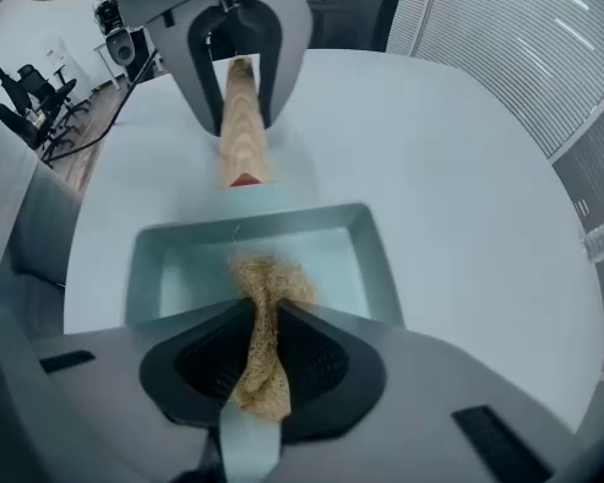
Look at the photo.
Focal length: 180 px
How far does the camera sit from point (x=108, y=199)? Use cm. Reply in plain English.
From where the picture was taken, point (x=108, y=199) is about 13.1 cm away.
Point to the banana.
The camera can't see the banana from here.
